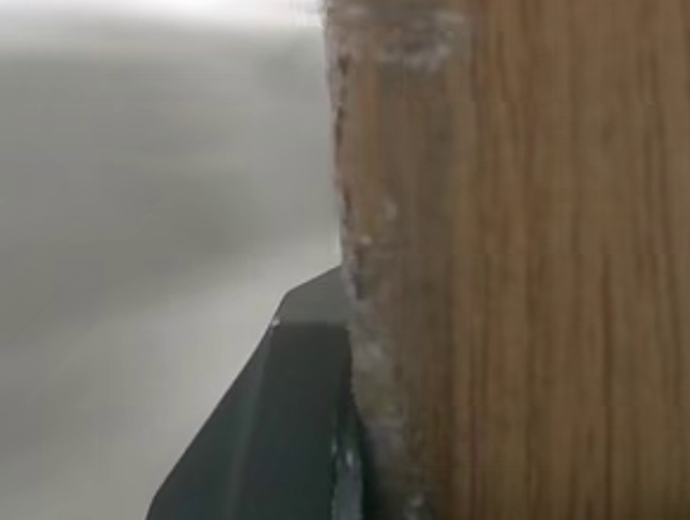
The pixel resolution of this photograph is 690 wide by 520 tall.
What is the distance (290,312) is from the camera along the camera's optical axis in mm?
78

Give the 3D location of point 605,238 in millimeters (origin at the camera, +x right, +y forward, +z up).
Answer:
(16, 56, 1)

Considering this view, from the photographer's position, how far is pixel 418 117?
57 mm

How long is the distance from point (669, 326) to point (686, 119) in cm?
1.3

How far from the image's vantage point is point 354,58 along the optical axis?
5.9cm

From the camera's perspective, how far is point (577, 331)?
0.189 ft

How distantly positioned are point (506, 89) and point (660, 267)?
15 millimetres

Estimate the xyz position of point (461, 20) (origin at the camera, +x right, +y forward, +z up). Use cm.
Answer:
(0.7, 5.5, 1.4)

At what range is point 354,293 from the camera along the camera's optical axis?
62 millimetres

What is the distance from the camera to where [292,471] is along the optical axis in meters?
0.066

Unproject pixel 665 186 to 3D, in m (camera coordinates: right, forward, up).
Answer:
(0.020, 0.056, 0.005)

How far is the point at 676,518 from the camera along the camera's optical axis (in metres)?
0.060

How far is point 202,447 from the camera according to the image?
7.0cm

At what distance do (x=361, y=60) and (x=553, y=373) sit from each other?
0.076 ft

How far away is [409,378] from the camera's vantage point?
60 millimetres
